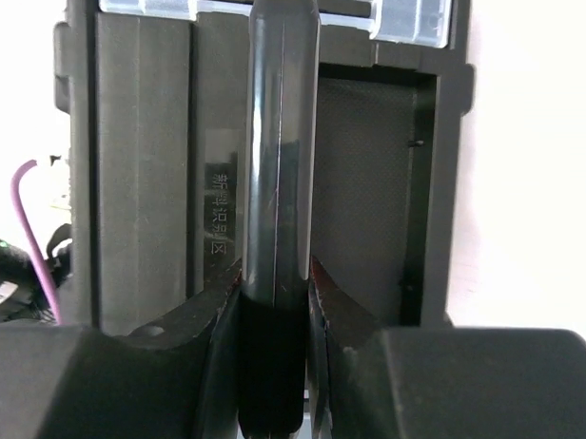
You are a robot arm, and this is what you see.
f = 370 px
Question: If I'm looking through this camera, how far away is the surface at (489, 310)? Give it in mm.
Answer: It's roughly 341 mm from the lens.

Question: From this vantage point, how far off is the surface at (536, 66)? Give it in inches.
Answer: The depth is 12.2 in.

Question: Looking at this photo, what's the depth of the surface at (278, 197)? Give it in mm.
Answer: Estimated at 104 mm.

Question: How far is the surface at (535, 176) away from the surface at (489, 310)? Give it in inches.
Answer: About 5.0 in apart.

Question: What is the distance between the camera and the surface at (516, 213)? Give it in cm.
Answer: 32.4 cm, roughly.

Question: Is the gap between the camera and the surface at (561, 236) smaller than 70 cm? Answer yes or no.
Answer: yes

